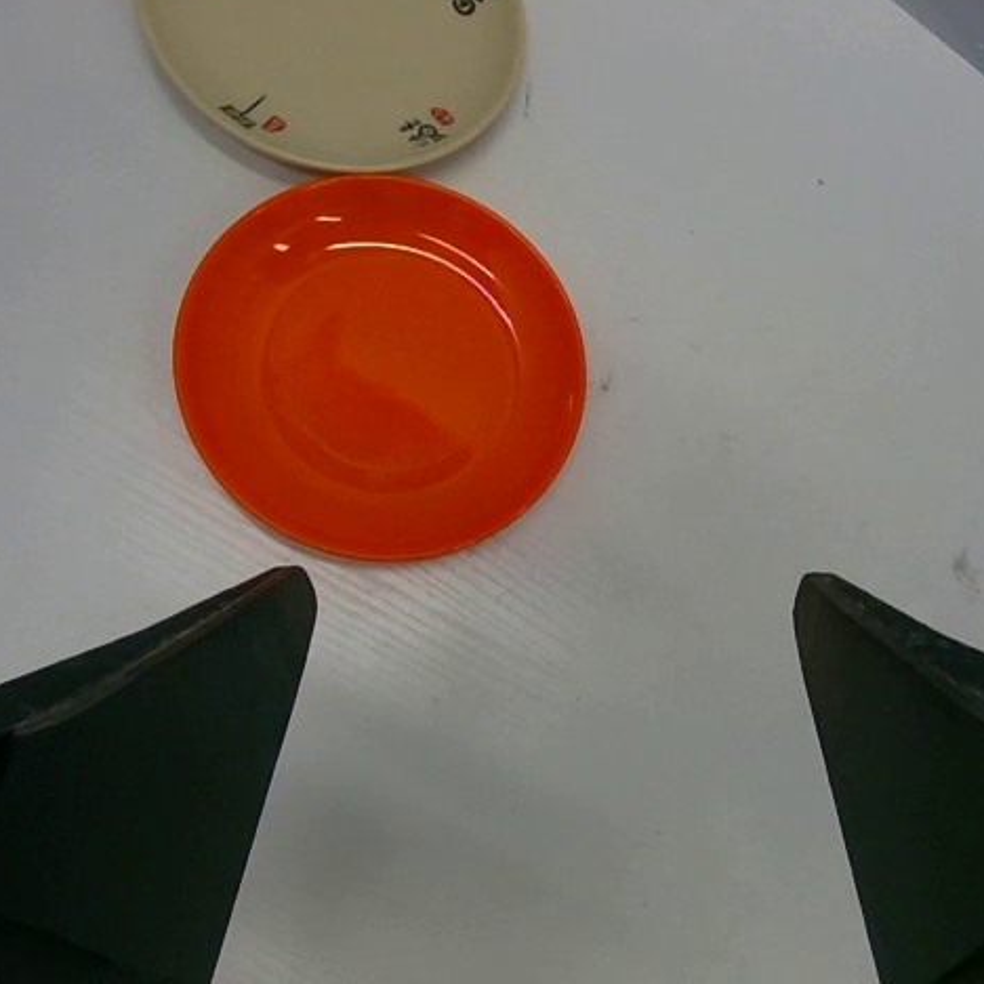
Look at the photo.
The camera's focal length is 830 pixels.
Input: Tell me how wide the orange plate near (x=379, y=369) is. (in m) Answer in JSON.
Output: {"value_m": 0.152}
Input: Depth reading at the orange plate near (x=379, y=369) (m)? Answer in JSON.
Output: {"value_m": 0.320}
